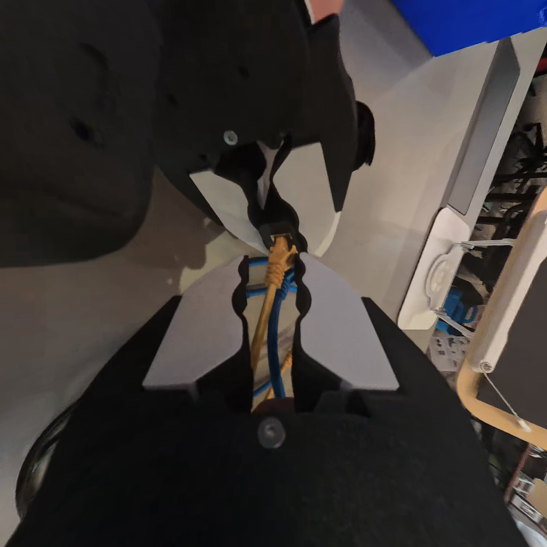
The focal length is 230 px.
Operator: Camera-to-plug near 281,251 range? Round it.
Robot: It's about 5 inches away.
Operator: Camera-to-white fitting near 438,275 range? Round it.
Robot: It's about 17 inches away.
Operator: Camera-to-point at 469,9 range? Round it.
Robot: It's about 8 inches away.
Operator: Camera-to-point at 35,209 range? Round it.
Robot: It's about 1 inch away.
